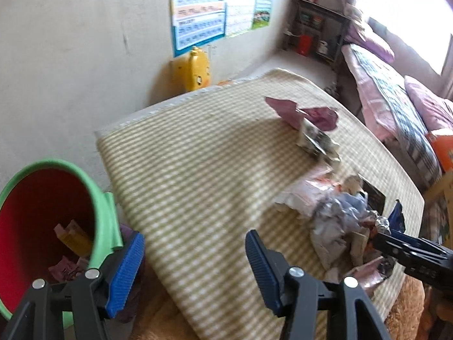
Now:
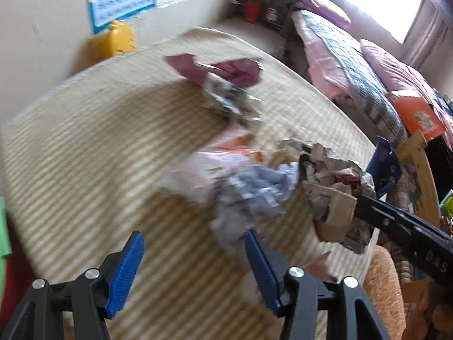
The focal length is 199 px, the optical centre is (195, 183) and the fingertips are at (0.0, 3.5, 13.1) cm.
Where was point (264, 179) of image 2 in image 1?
[348, 202]
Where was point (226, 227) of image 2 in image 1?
[324, 234]
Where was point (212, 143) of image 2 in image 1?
[311, 175]
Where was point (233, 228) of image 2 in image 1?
[330, 234]
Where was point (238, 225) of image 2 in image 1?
[334, 231]
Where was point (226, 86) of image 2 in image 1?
[315, 131]
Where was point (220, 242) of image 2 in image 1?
[315, 245]
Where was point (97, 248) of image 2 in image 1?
[223, 246]
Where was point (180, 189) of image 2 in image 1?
[295, 205]
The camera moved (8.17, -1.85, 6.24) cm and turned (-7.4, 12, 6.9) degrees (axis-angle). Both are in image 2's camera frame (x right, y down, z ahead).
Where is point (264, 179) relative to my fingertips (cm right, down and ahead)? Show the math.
Same point in image 1: (348, 202)
Lens distortion: too large to triangulate
Estimated depth ~ 14.3 cm
Right of the camera ~ 5.2 cm
Down from the camera ~ -0.3 cm
From the fingertips = (right, down, depth) - fingertips = (5.2, -0.3, 14.3) - (0.0, 3.5, 13.1) = (5.2, -3.8, 1.2) cm
Between the fingers? no
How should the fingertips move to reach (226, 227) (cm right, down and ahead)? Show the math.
Same point in image 1: (324, 234)
Lens distortion: too large to triangulate
Estimated depth ~ 14.7 cm
Right of the camera ~ 2.3 cm
Down from the camera ~ 3.4 cm
From the fingertips = (right, down, depth) - fingertips = (2.3, 3.4, 14.7) - (0.0, 3.5, 13.1) = (2.3, -0.1, 1.6) cm
Between the fingers? no
